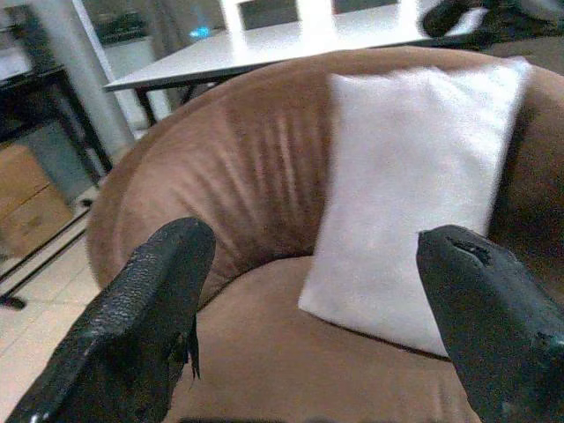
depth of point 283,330 approximately 59.2 cm
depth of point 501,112 approximately 47.8 cm
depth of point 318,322 approximately 59.1 cm
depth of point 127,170 approximately 64.7 cm
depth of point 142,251 approximately 7.7 cm
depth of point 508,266 approximately 7.3 cm
